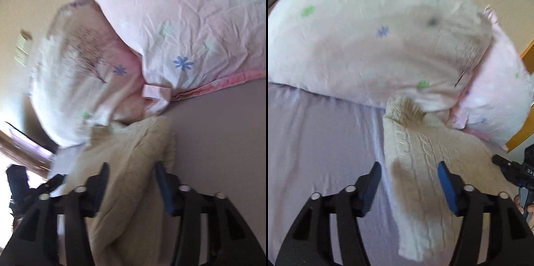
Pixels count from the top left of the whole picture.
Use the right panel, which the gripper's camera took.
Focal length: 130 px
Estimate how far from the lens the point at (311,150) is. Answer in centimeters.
13.6 cm.
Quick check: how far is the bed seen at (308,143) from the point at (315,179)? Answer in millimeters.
52 mm.
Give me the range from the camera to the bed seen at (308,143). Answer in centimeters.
13.8 cm.
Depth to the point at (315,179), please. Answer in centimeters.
11.9 cm.
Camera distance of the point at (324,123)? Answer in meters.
0.169 m.
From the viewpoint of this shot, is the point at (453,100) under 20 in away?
Yes.
